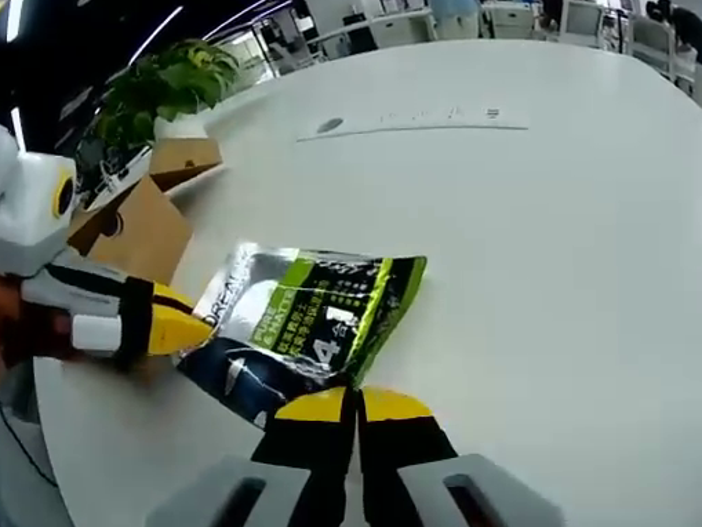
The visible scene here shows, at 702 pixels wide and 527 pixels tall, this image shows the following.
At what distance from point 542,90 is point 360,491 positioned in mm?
452

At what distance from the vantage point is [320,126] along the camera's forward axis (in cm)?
37.2

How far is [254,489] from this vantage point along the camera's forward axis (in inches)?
2.07

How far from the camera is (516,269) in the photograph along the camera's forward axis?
5.74 inches

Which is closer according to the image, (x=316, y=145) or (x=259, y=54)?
(x=316, y=145)

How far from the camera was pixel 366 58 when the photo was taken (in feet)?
2.090

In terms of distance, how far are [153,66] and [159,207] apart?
0.439 meters

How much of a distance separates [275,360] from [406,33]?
3032mm

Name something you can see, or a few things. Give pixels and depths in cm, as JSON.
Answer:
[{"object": "pouch", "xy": [311, 322], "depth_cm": 16.5}, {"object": "potted plant", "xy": [166, 80], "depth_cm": 40.4}, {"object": "box", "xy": [138, 232], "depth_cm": 22.3}]

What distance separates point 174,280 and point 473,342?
10.67 inches

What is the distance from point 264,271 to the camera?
0.205 metres

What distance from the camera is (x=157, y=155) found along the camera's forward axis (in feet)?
0.825

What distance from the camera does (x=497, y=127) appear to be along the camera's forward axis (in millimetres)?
241

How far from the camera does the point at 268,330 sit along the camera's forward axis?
0.558 ft

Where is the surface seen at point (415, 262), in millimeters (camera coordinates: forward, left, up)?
(160, -36, 0)

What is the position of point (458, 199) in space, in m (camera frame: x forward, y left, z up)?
(0.196, -0.077, 0.046)

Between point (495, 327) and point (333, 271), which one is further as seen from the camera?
point (333, 271)
